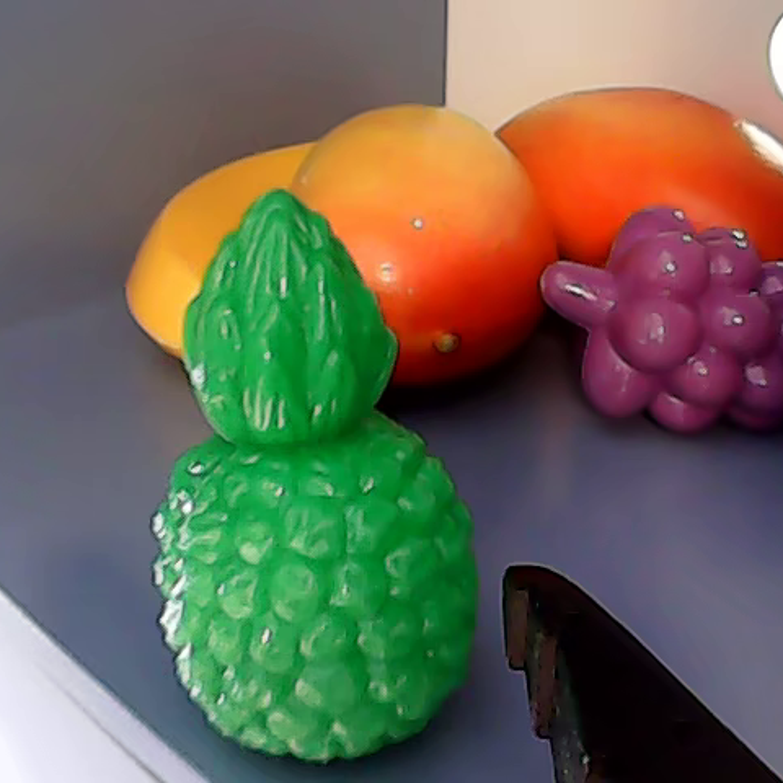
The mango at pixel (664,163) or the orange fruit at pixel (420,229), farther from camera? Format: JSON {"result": "mango"}
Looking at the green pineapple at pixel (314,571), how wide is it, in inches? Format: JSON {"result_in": 1.4}
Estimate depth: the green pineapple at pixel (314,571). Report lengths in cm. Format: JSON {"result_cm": 12.4}
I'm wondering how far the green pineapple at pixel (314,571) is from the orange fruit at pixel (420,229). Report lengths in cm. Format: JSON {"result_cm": 10.9}
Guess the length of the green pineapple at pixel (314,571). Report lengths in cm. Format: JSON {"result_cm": 6.3}
